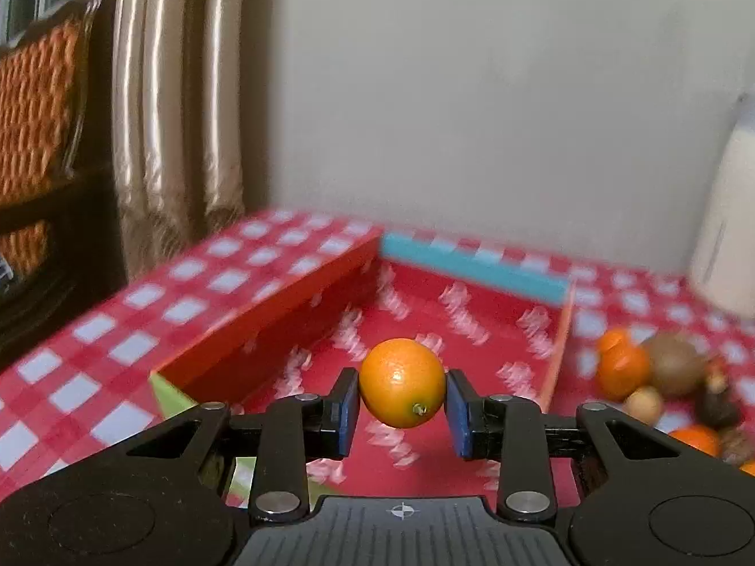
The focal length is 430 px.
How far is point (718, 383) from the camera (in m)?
0.233
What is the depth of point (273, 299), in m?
0.258
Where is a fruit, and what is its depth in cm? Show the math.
Pixel: (401, 375)
Endpoints: (402, 338), (402, 428)
Apparent span = 428 - 338 = 90 px
Physical span: about 3.0 cm
Depth = focal length * physical span / apparent span = 430 * 3.0 / 90 = 14.3 cm
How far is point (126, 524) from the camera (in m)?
0.047
